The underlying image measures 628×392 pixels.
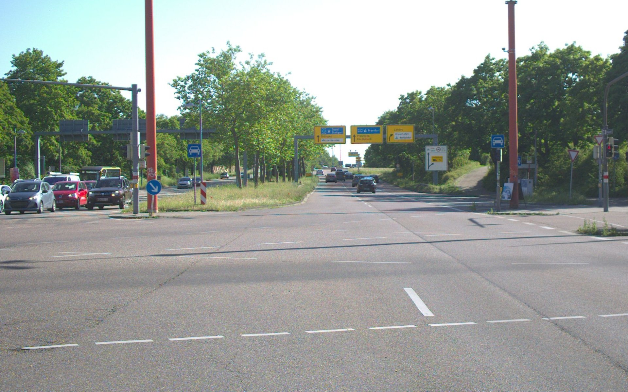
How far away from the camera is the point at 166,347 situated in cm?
1042

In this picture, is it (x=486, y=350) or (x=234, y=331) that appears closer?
(x=486, y=350)

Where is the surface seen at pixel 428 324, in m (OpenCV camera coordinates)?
(1.25, 1.40, 11.97)

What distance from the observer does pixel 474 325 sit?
470 inches

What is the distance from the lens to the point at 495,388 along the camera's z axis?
835 centimetres

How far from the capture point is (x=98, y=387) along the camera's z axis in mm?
8394

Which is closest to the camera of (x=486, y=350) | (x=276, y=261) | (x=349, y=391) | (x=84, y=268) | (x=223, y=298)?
(x=349, y=391)

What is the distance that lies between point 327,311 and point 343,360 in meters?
3.30

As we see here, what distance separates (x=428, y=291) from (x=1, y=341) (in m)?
6.38

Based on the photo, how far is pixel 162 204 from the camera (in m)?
48.1

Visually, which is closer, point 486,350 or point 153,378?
point 153,378

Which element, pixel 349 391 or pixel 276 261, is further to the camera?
pixel 276 261

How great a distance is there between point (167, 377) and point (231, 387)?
26.4 inches

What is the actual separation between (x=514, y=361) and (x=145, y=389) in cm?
333

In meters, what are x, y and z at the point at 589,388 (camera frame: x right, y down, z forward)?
(2.09, 1.46, 8.40)

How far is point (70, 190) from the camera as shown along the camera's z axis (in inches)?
2250

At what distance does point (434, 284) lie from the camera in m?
16.2

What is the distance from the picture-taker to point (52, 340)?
1087 cm

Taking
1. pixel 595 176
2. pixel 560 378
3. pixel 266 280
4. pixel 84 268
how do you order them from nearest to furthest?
pixel 560 378
pixel 266 280
pixel 84 268
pixel 595 176

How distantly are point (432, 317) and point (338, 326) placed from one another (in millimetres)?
1395

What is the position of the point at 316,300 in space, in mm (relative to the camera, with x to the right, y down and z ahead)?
(57, 1359, 14131)

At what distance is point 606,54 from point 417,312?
63.2m

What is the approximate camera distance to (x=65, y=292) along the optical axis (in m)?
14.9
